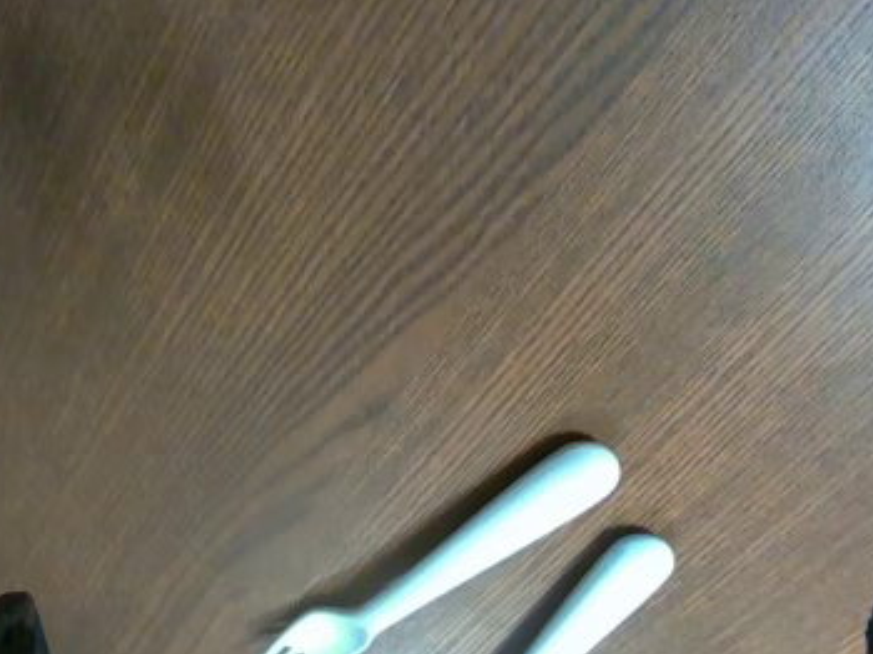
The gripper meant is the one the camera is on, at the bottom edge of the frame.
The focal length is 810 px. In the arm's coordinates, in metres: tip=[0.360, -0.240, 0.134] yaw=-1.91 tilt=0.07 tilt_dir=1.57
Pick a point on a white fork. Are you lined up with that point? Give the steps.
White fork: at (569, 483)
Where the gripper would land: (471, 245)
Gap right in the image ≈ 0.031 m
Gap up in the image ≈ -0.073 m
Image right, in the arm's axes = (cos(yaw), sin(yaw)) = (cos(-1.91), sin(-1.91)) = (-0.333, -0.943)
Image up, in the arm's axes = (-sin(yaw), cos(yaw)) = (0.943, -0.333)
Move = gap right * image right + gap up * image up = 0.031 * (-0.333, -0.943) + (-0.073) * (0.943, -0.333) = (-0.079, -0.005) m
New position = tip + move = (0.360, -0.240) + (-0.079, -0.005) = (0.281, -0.245) m
Length of the move = sqrt((-0.079)^2 + (-0.005)^2) = 0.079 m
Lined up (within 0.02 m)? 0.079 >= 0.02, so no
